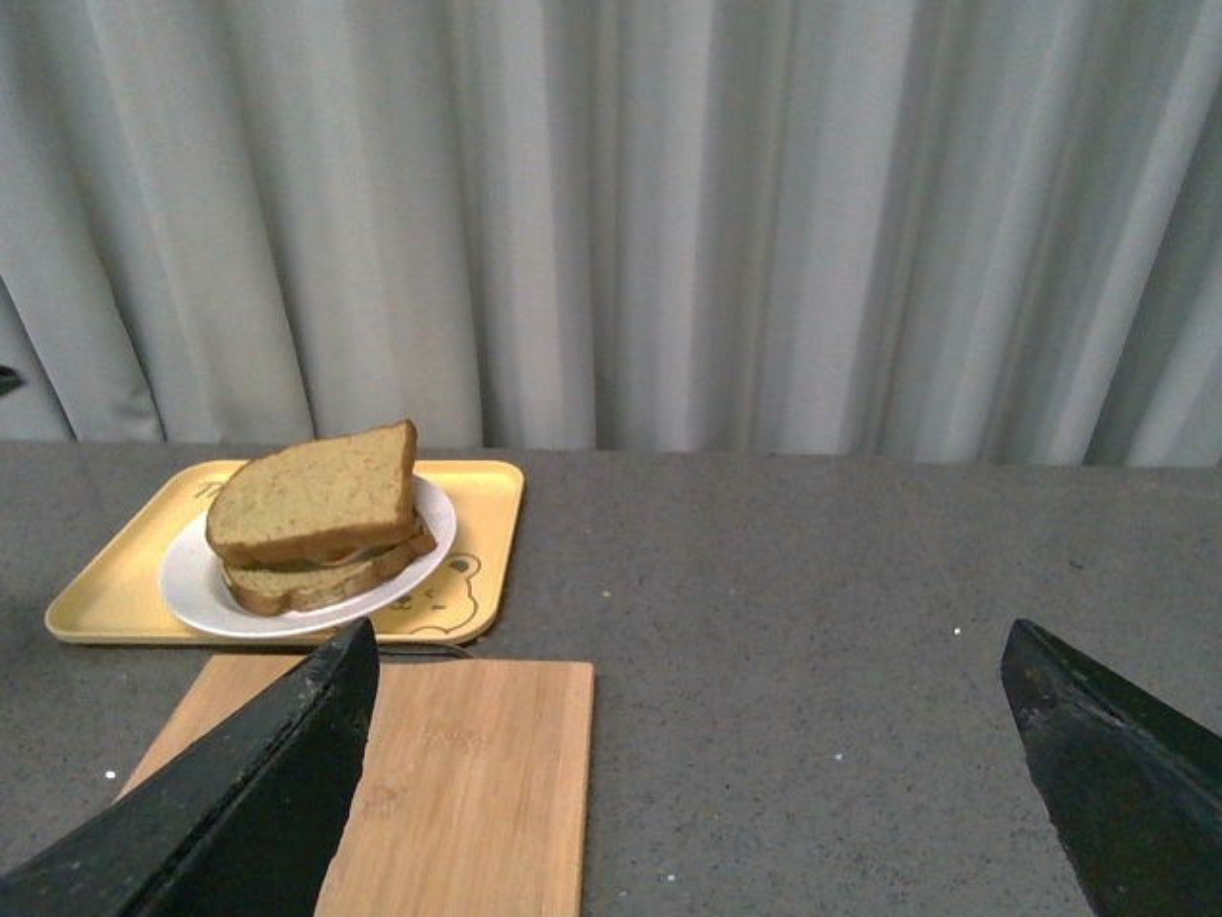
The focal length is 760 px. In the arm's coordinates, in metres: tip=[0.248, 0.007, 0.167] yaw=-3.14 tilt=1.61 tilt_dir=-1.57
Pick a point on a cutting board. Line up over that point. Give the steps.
Cutting board: pixel (468, 803)
Going straight down, the gripper lands: below the picture
Gap right in the picture ≈ -0.088 m
Gap up in the picture ≈ 0.178 m
Picture right, in the arm's axes = (cos(yaw), sin(yaw)) = (cos(-3.14), sin(-3.14)) = (-1.000, -0.002)
Picture up, in the arm's axes = (-sin(yaw), cos(yaw)) = (0.002, -1.000)
Move = gap right × picture right + gap up × picture up = -0.088 × (-1.000, -0.002) + 0.178 × (0.002, -1.000) = (0.088, -0.178) m
Target = tip + move = (0.248, 0.007) + (0.088, -0.178) = (0.336, -0.171) m
Distance to move = √(0.088² + (-0.178)²) = 0.199 m
Lined up before moving (within 0.02 m)? 0.199 ≥ 0.02, so no
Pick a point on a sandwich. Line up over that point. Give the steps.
Sandwich: pixel (316, 524)
Going straight down, the gripper lands: below the picture
Gap right in the picture ≈ -0.207 m
Gap up in the picture ≈ 0.340 m
Picture right, in the arm's axes = (cos(yaw), sin(yaw)) = (cos(-3.14), sin(-3.14)) = (-1.000, -0.002)
Picture up, in the arm's axes = (-sin(yaw), cos(yaw)) = (0.002, -1.000)
Move = gap right × picture right + gap up × picture up = -0.207 × (-1.000, -0.002) + 0.340 × (0.002, -1.000) = (0.208, -0.340) m
Target = tip + move = (0.248, 0.007) + (0.208, -0.340) = (0.456, -0.333) m
Distance to move = √(0.208² + (-0.340)²) = 0.399 m
Lined up before moving (within 0.02 m)? 0.399 ≥ 0.02, so no
